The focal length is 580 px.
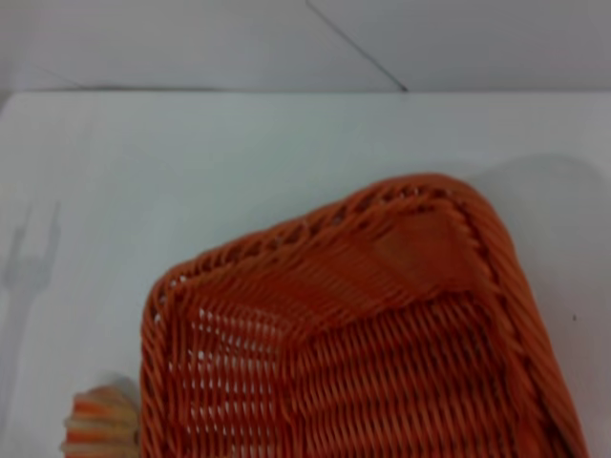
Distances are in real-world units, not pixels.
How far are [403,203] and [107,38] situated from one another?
28.4 centimetres

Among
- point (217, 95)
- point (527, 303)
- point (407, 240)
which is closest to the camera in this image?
point (527, 303)

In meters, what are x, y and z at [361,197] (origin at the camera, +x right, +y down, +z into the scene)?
(0.022, -0.014, 0.254)

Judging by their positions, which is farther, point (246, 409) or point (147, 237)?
point (147, 237)

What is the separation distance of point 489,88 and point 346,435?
0.680 ft

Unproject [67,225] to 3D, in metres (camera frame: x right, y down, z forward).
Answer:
(-0.235, -0.005, 0.560)

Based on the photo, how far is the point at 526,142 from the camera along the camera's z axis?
12.12 inches

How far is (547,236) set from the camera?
289 mm

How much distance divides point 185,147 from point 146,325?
0.201 m

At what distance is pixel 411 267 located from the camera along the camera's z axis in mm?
295

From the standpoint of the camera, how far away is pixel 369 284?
1.025ft

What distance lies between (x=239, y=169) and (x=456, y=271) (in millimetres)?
206

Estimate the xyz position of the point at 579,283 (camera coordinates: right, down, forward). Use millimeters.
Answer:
(126, 25, 275)

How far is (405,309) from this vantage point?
31.9 cm

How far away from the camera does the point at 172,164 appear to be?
48.8cm

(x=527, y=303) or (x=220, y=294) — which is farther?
(x=220, y=294)

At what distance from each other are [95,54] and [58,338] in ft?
0.813

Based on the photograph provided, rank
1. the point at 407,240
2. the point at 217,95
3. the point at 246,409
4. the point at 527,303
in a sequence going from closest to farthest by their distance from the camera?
the point at 527,303 → the point at 407,240 → the point at 246,409 → the point at 217,95

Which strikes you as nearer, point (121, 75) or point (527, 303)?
point (527, 303)

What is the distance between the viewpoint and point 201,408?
0.328 metres

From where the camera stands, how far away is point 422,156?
13.52 inches

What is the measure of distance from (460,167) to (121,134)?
347 mm

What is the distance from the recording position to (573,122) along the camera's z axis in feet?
0.972
